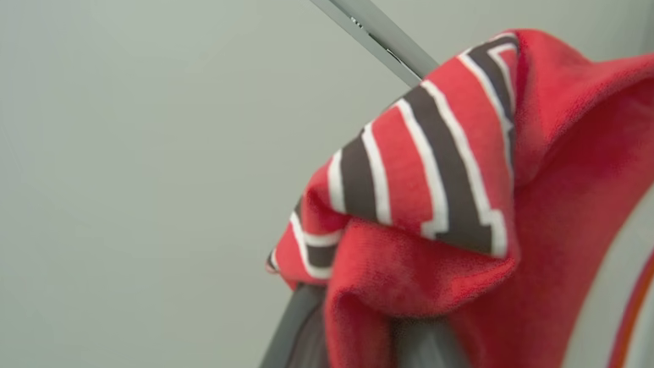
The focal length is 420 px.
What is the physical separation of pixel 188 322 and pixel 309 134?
0.24 metres

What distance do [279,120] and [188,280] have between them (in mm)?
201

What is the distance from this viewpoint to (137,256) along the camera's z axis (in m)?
0.42

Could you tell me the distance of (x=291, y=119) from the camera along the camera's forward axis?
0.48m

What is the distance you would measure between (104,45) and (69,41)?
0.03 metres

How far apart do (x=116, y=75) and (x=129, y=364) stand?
0.29 meters

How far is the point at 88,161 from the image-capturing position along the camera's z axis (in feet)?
1.37

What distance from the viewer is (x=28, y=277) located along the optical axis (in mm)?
383

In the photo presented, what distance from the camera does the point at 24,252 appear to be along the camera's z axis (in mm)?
386

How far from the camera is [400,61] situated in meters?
0.54

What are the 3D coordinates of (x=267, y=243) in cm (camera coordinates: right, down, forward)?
(-6.4, 6.6, 47.0)

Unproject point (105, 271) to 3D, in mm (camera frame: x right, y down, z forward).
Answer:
(-214, 86, 411)

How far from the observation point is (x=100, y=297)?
40.5cm

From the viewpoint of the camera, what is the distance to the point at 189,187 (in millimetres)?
448

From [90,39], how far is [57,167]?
0.13 meters

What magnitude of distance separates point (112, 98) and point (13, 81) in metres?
0.09

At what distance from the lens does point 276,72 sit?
0.48m

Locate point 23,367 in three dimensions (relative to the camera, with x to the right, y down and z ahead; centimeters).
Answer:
(-26.8, 16.3, 36.8)
